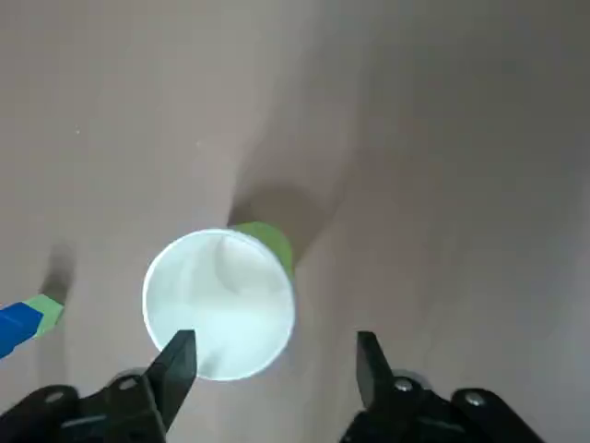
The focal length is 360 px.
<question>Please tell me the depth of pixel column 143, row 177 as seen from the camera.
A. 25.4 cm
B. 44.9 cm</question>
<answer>A. 25.4 cm</answer>
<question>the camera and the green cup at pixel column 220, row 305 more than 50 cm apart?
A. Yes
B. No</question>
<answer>B. No</answer>
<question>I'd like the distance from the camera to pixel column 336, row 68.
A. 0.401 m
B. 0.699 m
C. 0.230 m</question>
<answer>C. 0.230 m</answer>
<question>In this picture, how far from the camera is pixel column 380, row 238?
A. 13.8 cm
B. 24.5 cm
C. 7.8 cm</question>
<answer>B. 24.5 cm</answer>
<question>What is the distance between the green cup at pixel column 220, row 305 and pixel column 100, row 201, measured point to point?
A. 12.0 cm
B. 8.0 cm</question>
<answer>A. 12.0 cm</answer>
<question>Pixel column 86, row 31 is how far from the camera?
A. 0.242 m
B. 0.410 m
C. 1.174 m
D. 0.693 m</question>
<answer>A. 0.242 m</answer>
